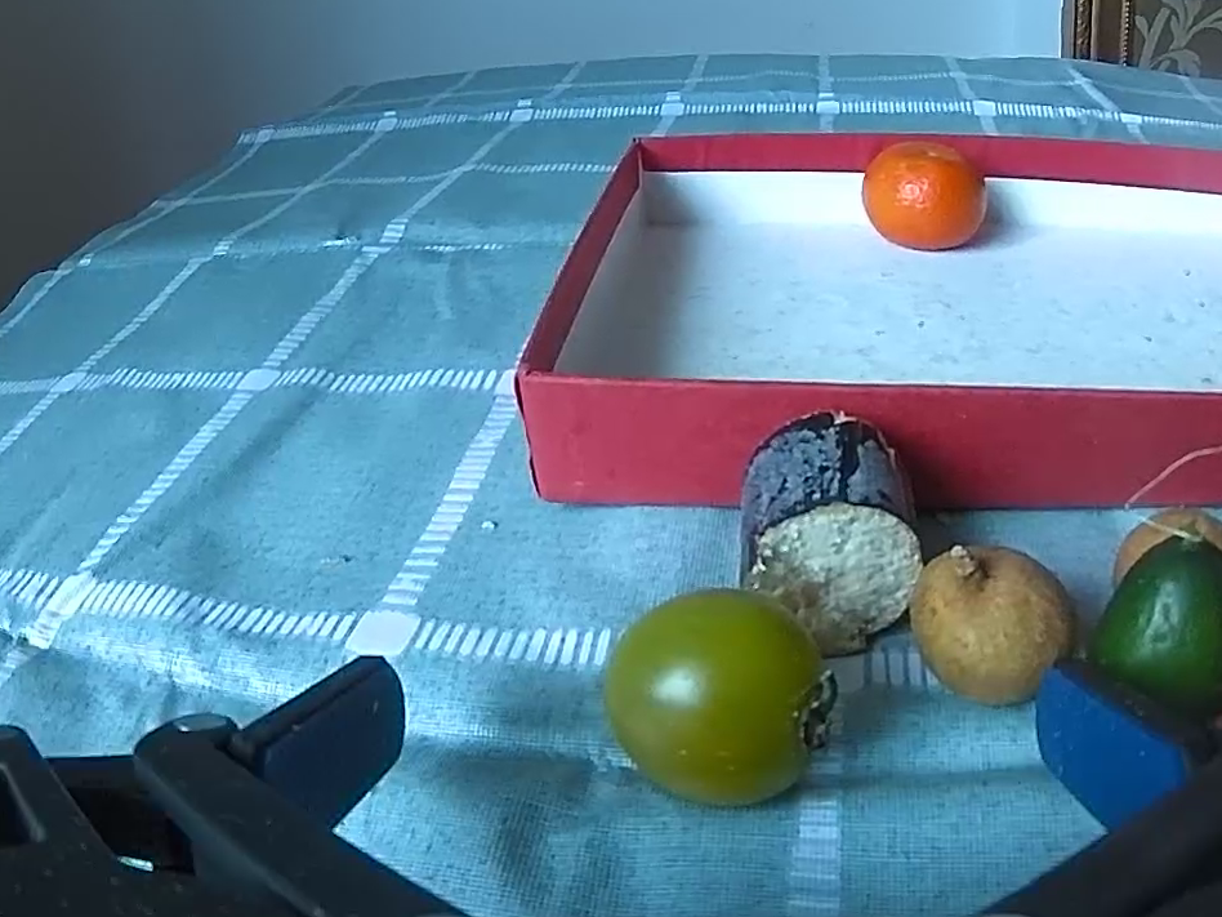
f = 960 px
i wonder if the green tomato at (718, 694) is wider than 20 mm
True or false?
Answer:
true
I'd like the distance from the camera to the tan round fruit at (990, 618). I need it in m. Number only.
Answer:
0.155
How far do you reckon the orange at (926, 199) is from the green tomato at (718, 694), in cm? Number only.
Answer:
22.6
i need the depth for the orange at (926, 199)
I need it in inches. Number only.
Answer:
12.5
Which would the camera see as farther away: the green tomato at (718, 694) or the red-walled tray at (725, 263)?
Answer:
red-walled tray
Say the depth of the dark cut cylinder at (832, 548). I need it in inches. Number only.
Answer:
6.7
